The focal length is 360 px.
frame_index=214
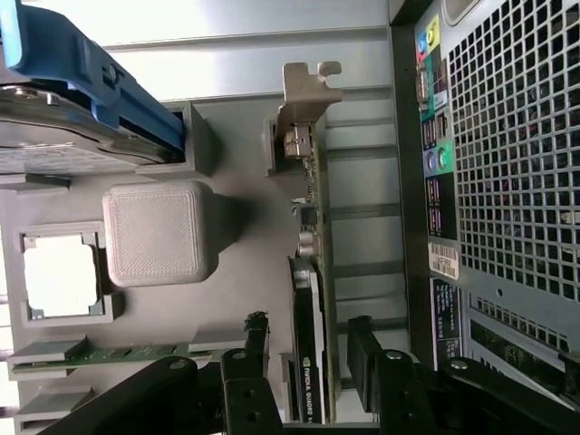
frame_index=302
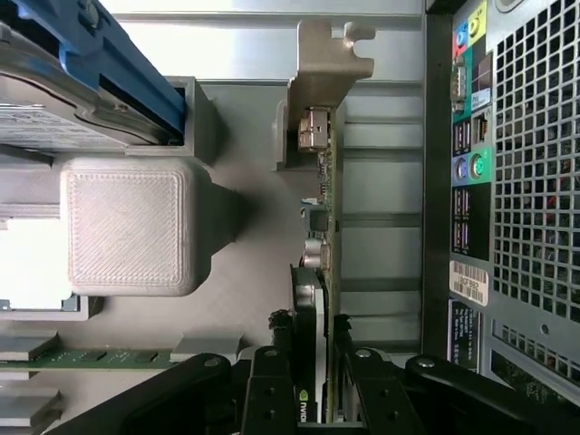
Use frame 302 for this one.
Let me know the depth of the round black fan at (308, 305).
13.5 centimeters
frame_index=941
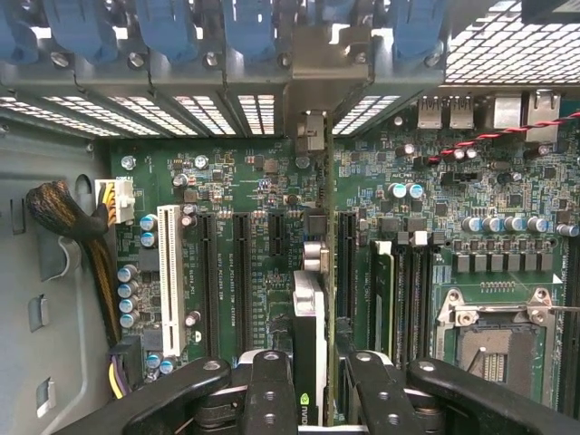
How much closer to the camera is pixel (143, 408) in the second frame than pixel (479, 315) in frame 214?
13.0 centimeters
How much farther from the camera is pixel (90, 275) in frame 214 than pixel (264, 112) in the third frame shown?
8.2 centimeters
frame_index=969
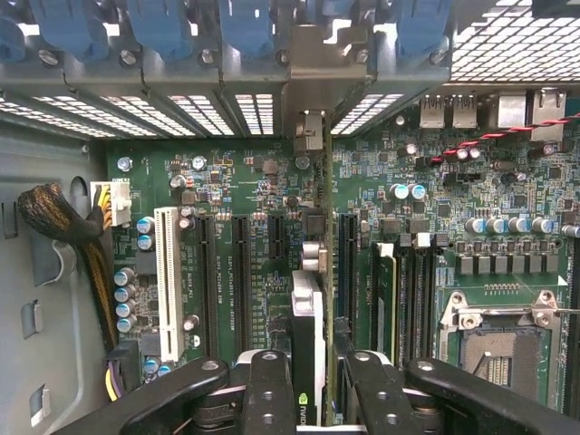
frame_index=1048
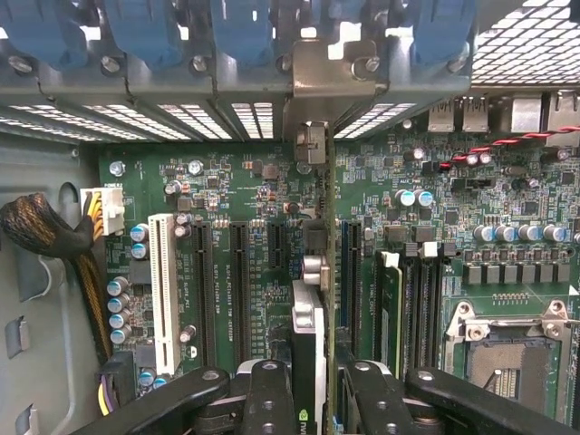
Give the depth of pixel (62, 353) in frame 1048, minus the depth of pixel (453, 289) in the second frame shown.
-2.7 centimeters
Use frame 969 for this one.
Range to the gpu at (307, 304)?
13.6 centimeters
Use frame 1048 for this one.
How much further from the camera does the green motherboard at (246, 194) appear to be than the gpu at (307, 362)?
7.4 centimeters
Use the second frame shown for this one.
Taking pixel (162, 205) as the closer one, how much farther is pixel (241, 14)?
14.0 centimeters
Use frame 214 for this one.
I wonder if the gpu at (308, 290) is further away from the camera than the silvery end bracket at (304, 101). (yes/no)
yes
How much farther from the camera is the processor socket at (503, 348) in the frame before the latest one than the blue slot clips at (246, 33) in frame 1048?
14.6 centimeters
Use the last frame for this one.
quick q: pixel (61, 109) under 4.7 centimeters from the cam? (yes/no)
no
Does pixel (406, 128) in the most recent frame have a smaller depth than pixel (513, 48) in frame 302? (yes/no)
no
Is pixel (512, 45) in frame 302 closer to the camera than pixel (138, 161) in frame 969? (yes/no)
yes
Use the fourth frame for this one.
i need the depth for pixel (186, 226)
19.5 centimeters
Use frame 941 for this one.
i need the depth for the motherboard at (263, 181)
21.0 centimeters
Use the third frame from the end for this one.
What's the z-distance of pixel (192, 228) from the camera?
20.9 centimeters
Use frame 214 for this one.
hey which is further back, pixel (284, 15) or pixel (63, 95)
pixel (284, 15)
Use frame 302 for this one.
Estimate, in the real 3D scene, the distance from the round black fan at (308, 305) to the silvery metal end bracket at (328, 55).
8.6 centimeters
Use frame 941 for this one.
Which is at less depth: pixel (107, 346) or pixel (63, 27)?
pixel (63, 27)
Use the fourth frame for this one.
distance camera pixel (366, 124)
16.7 centimeters
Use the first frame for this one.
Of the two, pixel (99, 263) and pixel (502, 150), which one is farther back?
pixel (99, 263)
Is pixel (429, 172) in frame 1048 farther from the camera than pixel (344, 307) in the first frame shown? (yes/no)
no
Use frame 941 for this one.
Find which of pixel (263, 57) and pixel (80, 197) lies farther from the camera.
pixel (80, 197)
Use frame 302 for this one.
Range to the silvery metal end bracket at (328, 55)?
9.1 centimeters
